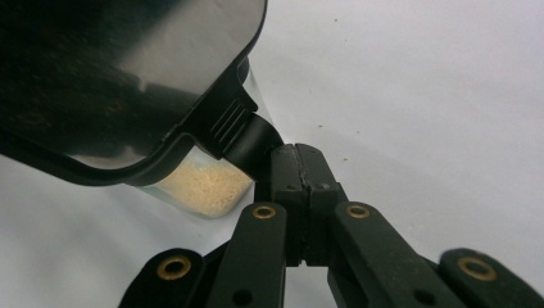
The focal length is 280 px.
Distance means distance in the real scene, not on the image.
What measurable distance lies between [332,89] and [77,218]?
19.0 cm

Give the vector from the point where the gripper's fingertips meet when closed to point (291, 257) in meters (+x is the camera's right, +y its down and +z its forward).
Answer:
(-0.003, 0.022, -0.036)

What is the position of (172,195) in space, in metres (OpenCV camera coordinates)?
(-0.062, 0.026, 0.176)

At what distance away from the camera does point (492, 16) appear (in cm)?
18.0

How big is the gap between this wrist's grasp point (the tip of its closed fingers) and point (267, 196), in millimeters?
30

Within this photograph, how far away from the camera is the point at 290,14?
22.1 cm

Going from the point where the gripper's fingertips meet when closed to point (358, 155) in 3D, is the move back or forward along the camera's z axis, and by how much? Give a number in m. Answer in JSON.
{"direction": "forward", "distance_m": 0.048}

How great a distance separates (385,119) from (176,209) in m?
0.138

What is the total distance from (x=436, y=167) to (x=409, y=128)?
0.026 metres

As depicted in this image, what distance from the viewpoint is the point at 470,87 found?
16.2 cm

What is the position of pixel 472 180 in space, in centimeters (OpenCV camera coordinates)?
(10.3, 1.4, 14.1)

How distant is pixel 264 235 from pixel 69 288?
171 mm

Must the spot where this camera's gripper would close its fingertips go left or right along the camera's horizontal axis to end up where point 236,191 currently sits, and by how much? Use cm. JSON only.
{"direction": "left", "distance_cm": 2.9}

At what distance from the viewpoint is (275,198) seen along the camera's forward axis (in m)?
0.075

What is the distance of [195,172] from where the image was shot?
177mm

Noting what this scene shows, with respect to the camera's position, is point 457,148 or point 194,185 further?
point 194,185

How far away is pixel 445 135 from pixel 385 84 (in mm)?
47

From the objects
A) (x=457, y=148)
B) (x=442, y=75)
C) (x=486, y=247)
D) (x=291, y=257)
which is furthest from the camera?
(x=442, y=75)

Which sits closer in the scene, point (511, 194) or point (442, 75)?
point (511, 194)

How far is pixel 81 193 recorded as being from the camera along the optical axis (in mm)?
192

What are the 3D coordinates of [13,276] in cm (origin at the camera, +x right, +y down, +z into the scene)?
(-16.4, 7.8, 17.7)

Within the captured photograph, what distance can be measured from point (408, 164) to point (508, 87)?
74 millimetres

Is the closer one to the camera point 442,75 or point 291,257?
point 291,257

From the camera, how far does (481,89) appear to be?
16.0cm

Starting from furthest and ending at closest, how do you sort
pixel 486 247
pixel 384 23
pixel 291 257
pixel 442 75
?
pixel 384 23
pixel 442 75
pixel 486 247
pixel 291 257

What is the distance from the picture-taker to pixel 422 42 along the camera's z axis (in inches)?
7.20

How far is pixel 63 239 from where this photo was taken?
0.591 ft
